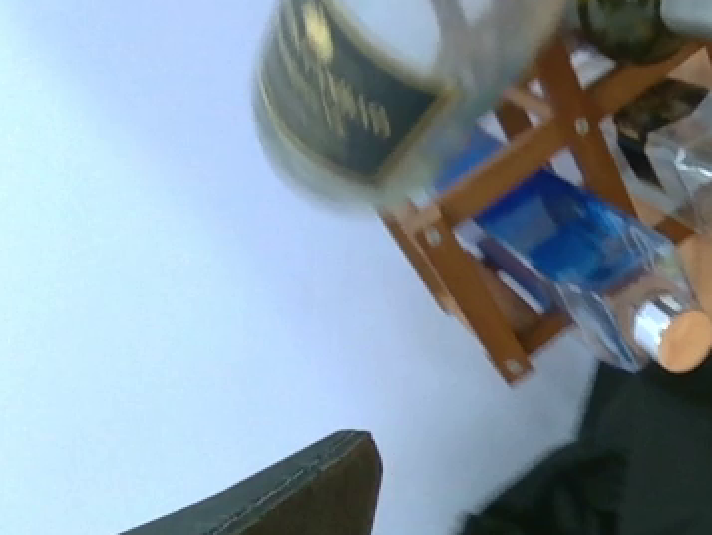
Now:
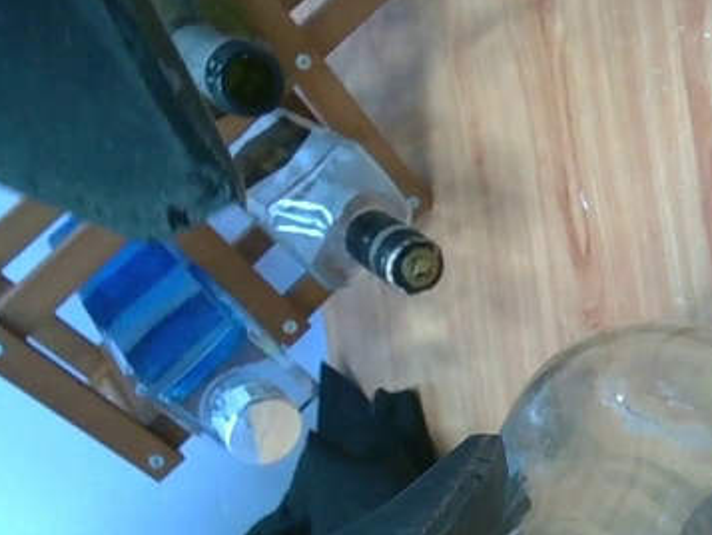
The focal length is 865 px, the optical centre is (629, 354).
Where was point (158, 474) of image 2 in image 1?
[512, 378]
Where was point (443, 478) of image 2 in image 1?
on the gripper
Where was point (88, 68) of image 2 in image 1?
moved
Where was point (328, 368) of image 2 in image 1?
hidden
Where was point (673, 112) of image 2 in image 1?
out of view
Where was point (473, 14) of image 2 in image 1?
out of view
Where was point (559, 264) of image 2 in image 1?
out of view
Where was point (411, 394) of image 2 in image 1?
out of view
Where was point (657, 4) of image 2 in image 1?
out of view
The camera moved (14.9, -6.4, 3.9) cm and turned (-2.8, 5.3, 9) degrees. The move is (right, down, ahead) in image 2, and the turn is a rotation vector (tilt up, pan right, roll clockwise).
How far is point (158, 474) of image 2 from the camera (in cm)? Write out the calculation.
Same point in image 1: (512, 378)
Lens distortion: small
Without the rotation = (512, 378) rotated by (2.8, -5.3, -9) degrees = (432, 361)
Disparity in x = 432 - 158 = 274 px
Pixels from centre = 432 - 629 = -197 px
Depth = (focal length × move right - pixels from centre × move ahead) / disparity = (865 × 14.9 - (-197) × 3.9) / 274 = (12888.5 - (-768.3)) / 274 = 13656.8 / 274 = 49.8 cm
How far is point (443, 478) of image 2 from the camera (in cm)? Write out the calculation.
Same point in image 1: it moves with the camera, so can't triangulate
Estimated depth ≈ 12.2 cm
